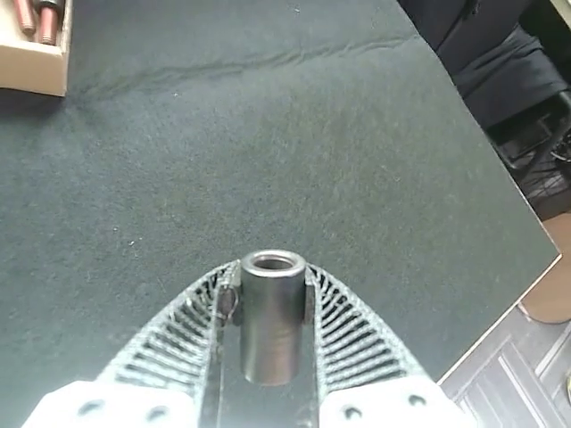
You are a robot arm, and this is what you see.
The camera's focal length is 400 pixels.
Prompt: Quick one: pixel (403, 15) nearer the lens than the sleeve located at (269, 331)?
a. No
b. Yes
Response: a.

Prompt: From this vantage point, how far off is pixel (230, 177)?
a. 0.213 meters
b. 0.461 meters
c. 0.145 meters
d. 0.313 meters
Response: d.

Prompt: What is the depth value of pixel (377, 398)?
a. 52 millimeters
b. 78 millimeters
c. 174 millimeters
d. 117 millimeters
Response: b.

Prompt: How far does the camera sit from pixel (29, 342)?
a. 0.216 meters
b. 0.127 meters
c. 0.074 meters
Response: a.

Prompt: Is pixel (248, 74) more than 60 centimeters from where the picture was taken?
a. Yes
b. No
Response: b.

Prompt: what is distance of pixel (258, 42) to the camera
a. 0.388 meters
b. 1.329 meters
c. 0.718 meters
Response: a.

